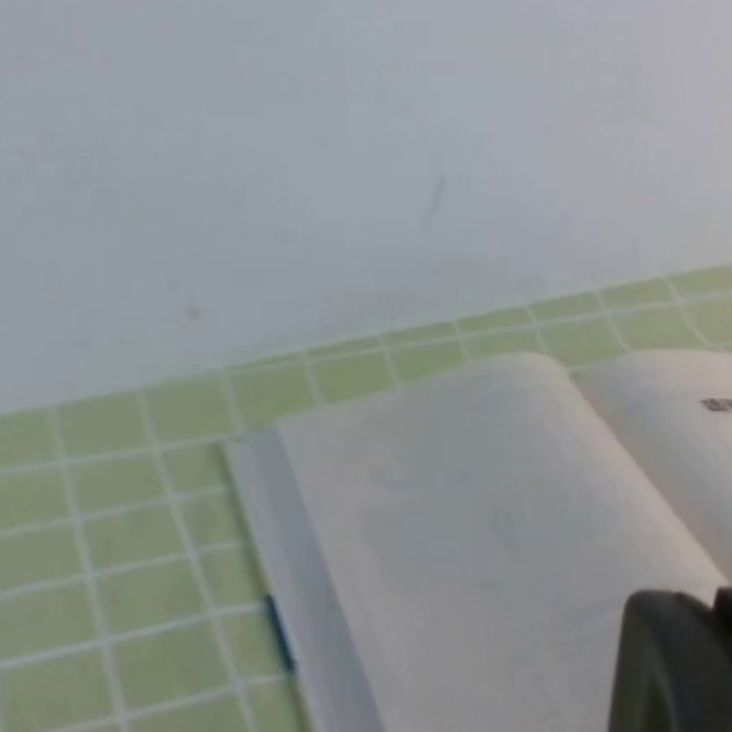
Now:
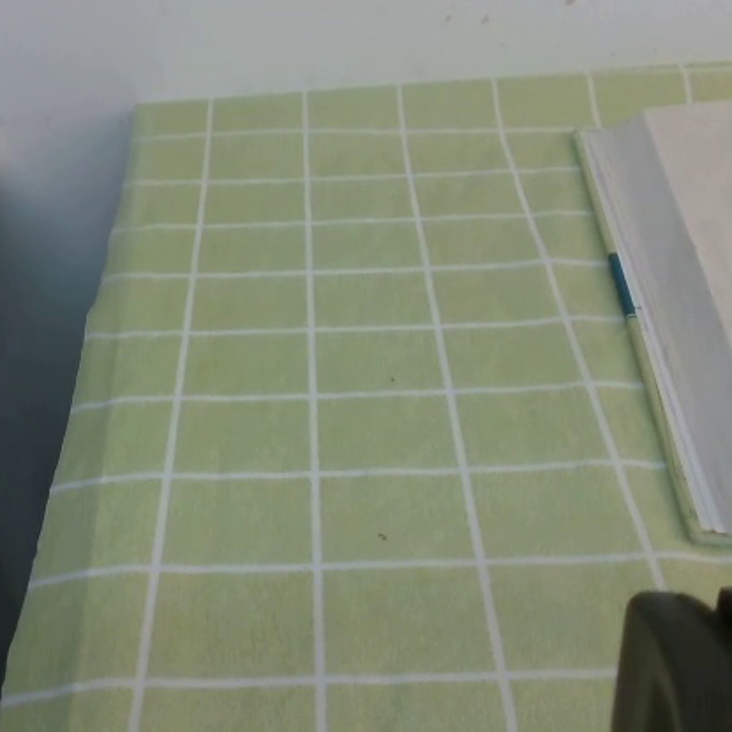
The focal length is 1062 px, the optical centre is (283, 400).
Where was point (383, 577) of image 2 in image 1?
out of view
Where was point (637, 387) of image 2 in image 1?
out of view
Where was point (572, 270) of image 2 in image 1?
[236, 620]
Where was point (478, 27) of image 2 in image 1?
[119, 348]
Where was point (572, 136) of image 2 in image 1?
[219, 447]
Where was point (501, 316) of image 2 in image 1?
[180, 691]
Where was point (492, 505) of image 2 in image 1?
out of view
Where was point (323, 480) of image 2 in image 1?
out of view
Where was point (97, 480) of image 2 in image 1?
out of view
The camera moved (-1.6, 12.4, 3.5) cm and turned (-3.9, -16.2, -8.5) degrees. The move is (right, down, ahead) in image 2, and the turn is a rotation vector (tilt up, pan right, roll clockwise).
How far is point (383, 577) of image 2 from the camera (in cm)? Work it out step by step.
Same point in image 1: out of view, so can't triangulate
Depth by eye ≈ 30.7 cm
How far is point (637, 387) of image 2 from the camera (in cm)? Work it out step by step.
Same point in image 1: out of view, so can't triangulate
Depth by eye ≈ 37.1 cm
